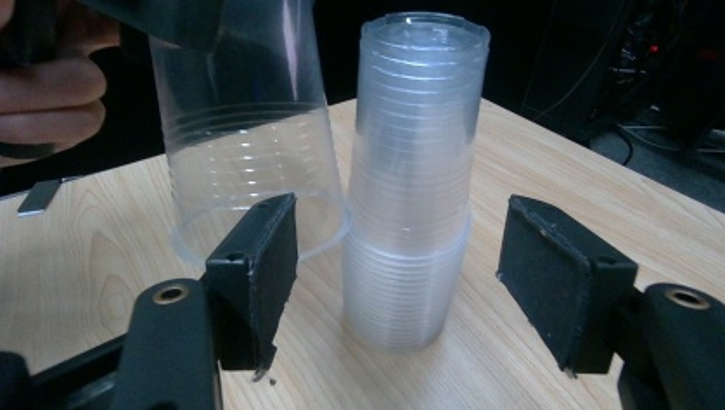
what is distance of the point at 513,208 to the camera
I need it in inches. A rough figure will do. Format: JSON
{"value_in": 4}
What distance is the point at 431,205 from the camera at? I need it in inches. A rough figure will do. Format: JSON
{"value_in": 7}
How distant is the point at 431,205 from the point at 542,265? I need it in inches. A rough figure will do. Format: JSON
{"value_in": 3}
Estimate the distance that separates the point at 54,269 and the point at 507,139. I need it in inches. A rough figure will do. Format: JSON
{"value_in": 18}
Between the point at 635,265 and the point at 499,203, how far is it? I need it in inches. A rough figure will do. Format: JSON
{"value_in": 12}
Which is the more distant of the point at 542,265 and the point at 54,269? Format: JSON
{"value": "point at 54,269"}
Hey, which is nearer the camera, the point at 499,203 or the point at 507,139? Format: JSON
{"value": "point at 499,203"}
